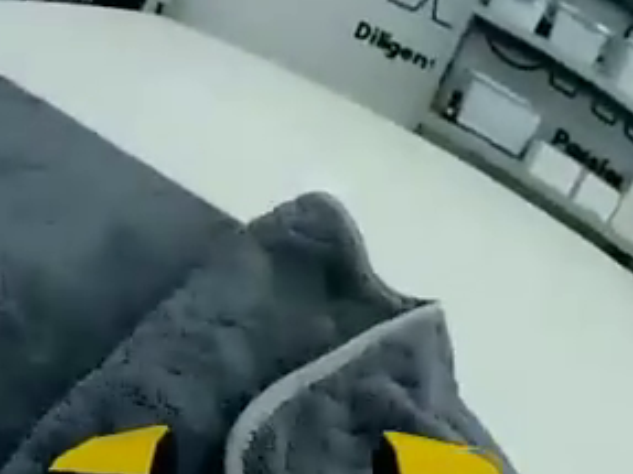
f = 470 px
The estimated depth of the surface at (x=596, y=389) from the camera is 34.4cm.
From the viewpoint, the surface at (x=164, y=31) is farther than the surface at (x=113, y=300) by approximately 69.7cm.
From the lens, the surface at (x=195, y=71) is about 66.5cm away.
